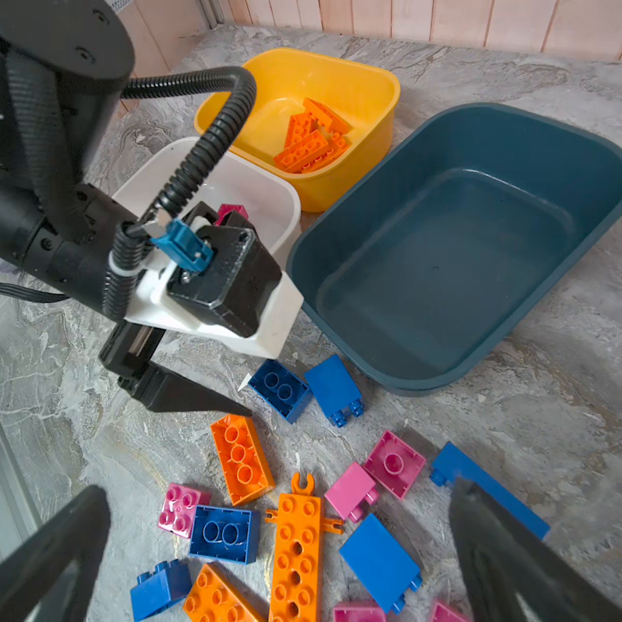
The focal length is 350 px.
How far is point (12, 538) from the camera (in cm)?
33.8
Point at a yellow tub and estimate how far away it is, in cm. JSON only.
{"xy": [358, 89], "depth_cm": 41.2}
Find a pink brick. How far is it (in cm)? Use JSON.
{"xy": [393, 465], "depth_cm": 25.0}
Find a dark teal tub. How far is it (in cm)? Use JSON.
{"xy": [438, 251], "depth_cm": 32.6}
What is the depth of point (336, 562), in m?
0.248
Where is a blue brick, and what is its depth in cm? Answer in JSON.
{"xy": [372, 551], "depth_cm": 21.8}
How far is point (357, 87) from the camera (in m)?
0.410
